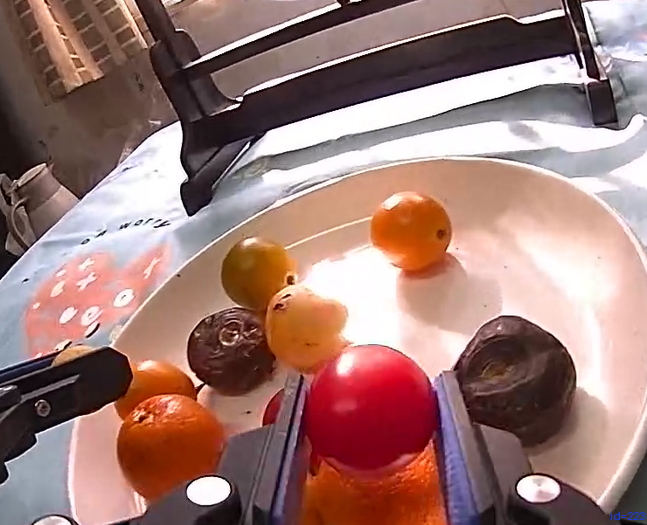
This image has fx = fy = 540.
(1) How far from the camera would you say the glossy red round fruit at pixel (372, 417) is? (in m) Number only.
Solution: 0.102
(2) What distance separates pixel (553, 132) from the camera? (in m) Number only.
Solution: 0.317
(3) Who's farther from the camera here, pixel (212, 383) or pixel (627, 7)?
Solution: pixel (627, 7)
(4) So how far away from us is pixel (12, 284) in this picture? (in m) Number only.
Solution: 0.489
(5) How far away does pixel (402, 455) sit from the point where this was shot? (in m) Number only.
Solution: 0.104
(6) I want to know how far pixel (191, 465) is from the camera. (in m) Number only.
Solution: 0.186
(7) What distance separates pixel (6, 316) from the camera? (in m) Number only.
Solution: 0.432
